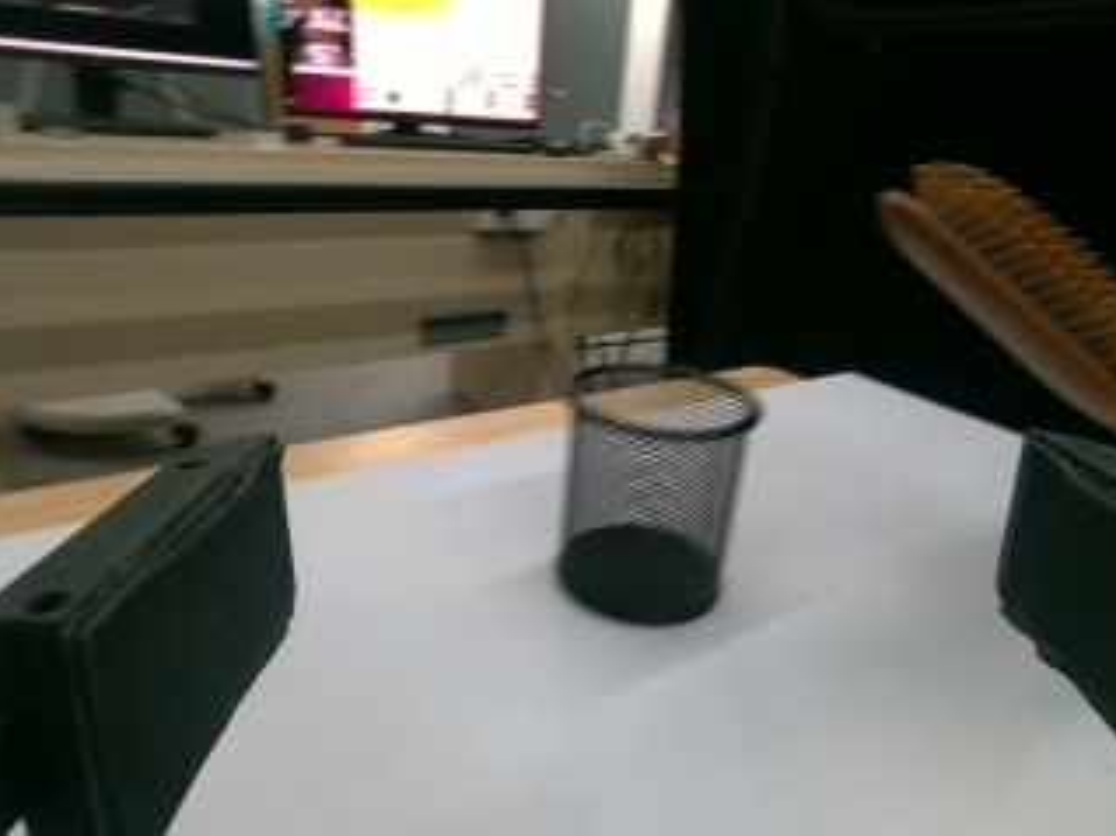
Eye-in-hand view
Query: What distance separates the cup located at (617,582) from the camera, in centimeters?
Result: 34
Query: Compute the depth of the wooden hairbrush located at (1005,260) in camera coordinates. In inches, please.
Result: 12
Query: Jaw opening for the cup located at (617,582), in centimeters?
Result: 7
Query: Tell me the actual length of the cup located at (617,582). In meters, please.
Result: 0.12
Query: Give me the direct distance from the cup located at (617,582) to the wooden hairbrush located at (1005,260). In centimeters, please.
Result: 21
